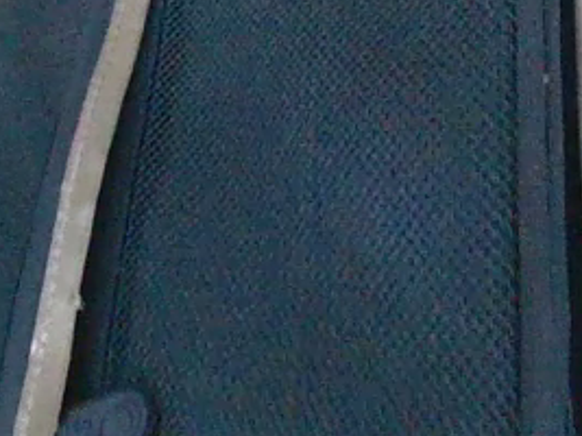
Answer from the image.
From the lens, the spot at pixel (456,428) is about 129 millimetres away.
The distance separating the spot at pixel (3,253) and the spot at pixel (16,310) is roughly 24 millimetres.
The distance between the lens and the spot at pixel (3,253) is 211 millimetres.
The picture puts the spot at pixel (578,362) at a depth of 133 millimetres.
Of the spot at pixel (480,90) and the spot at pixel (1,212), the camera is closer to the spot at pixel (480,90).
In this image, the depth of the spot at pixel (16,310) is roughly 193 millimetres.
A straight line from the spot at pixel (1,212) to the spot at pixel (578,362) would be 149 millimetres long.
